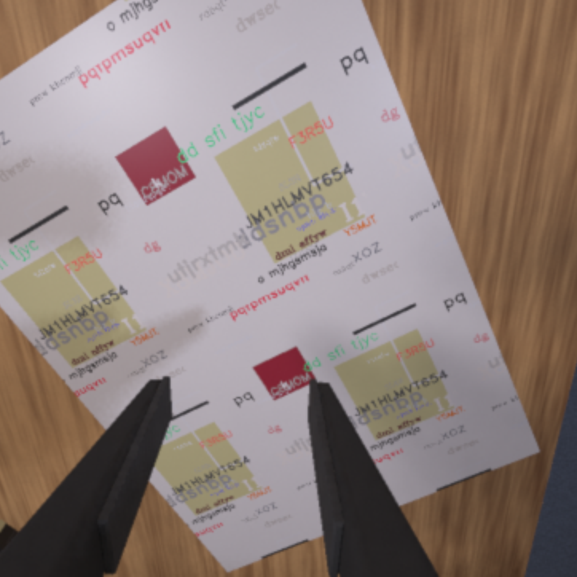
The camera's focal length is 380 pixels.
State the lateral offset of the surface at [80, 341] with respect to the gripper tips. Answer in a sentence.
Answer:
To be in line with the surface at [80, 341], the fingertips should slide 3.5 in left.
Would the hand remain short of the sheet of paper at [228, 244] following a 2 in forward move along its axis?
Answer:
Yes.
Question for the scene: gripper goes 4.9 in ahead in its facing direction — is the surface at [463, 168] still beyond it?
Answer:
No.
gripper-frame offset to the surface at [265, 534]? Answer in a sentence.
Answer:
For the jaws to reach the surface at [265, 534], they need to travel 0.2 in right, 6.8 in down and 3.7 in forward.
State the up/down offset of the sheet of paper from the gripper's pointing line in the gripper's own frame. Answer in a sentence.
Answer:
The vertical component of the sheet of paper's offset from the gripper axis, in the wrist image, is 0.7 in up.
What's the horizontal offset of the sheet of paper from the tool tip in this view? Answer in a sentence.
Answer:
The left/right gap between the gripper fingers and the sheet of paper measures 0.5 in left.
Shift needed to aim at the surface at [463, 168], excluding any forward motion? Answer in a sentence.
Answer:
For the TCP to aim directly at the surface at [463, 168], the required in-plane correction is 3.7 in right and 2.1 in up.
